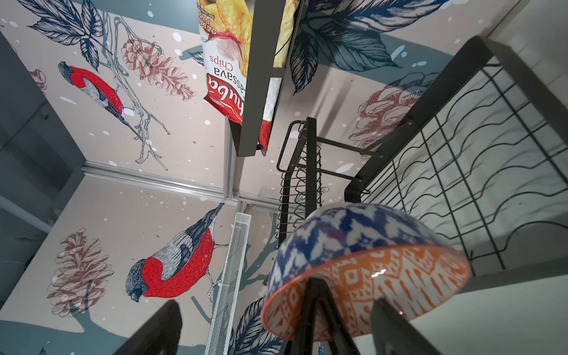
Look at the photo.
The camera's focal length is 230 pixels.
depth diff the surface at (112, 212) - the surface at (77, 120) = 0.107 m
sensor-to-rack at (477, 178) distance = 0.334 m
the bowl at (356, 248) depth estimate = 0.097 m
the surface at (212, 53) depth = 0.368 m
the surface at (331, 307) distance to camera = 0.171 m
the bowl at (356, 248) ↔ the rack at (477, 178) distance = 0.343 m
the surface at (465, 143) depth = 0.363 m
